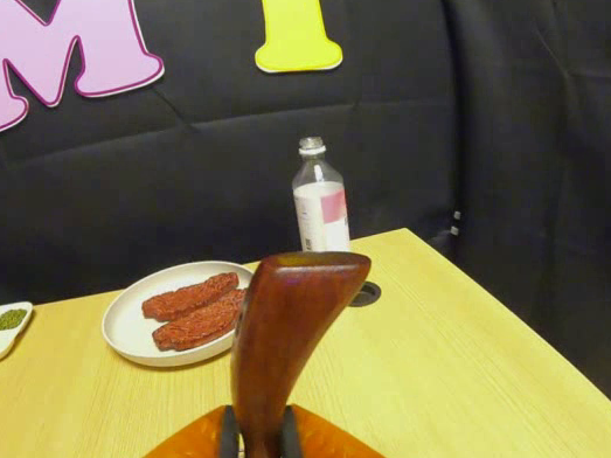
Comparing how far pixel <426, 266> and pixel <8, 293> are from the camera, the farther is pixel <8, 293>.
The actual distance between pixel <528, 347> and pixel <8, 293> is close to 83.4 centimeters.
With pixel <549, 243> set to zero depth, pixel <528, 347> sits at -34.4 centimeters.
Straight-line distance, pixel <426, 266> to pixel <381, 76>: 41.3 centimeters.
